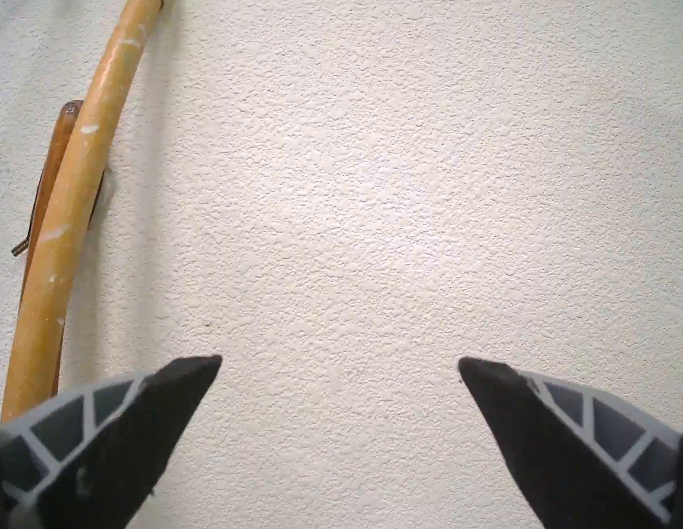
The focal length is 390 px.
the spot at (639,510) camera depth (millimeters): 50
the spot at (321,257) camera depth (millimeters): 269
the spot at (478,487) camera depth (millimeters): 260
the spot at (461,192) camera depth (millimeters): 271
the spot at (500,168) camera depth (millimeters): 272
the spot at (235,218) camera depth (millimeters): 272
